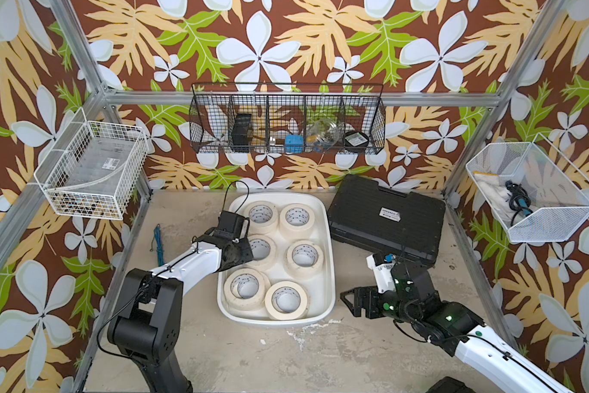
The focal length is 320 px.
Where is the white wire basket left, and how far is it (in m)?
(90, 165), 0.805 m
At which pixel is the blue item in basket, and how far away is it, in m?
(294, 143), 0.969 m
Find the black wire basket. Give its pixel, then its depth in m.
(236, 124), 1.015 m
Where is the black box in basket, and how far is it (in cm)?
(241, 124), 101.8 cm
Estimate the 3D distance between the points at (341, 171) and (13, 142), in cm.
95.7
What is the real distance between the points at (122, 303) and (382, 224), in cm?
82.1
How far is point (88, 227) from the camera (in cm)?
90.9
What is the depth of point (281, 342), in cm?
87.0
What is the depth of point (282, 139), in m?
1.001
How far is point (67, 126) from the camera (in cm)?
80.0
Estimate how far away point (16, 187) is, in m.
0.656
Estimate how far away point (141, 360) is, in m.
0.516
